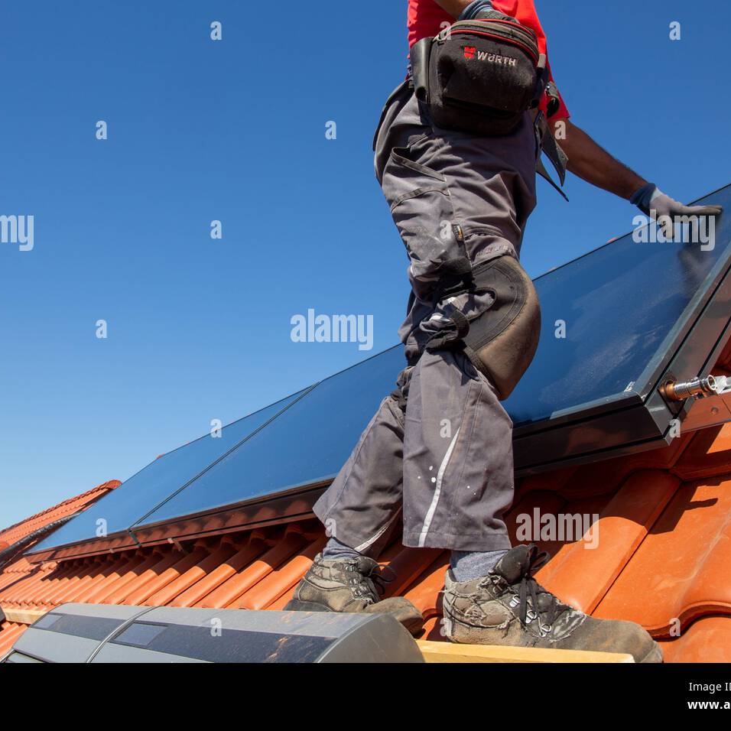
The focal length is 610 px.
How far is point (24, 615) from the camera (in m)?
3.27
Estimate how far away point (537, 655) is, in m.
0.85
